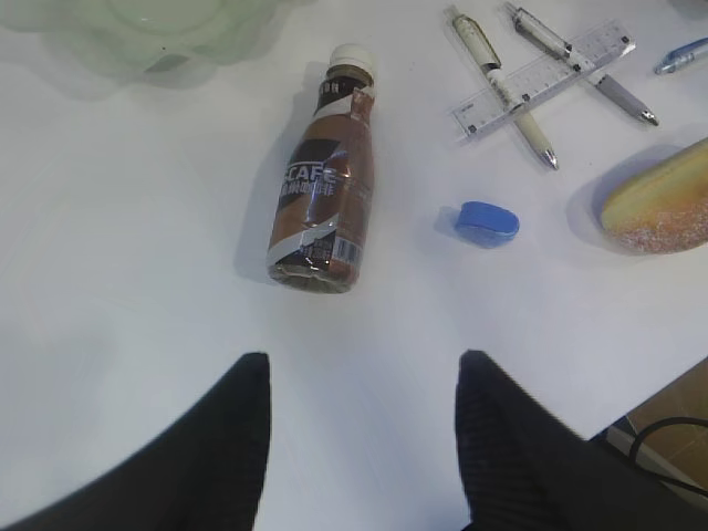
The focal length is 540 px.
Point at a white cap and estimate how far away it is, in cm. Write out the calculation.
Location: (347, 54)
Edges: (333, 52), (374, 64)
Size in pixels = sqrt((374 - 333)^2 + (64 - 52)^2) = 43 px
Real size ≈ 2.9 cm
Distance = focal length * real size / size in pixels = 540 * 2.9 / 43 = 36.4 cm
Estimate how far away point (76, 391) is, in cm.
33.8
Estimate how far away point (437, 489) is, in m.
0.351
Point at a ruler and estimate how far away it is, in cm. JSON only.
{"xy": [544, 77], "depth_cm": 41.6}
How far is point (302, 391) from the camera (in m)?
0.354
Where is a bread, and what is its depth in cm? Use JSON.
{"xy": [655, 212], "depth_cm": 35.7}
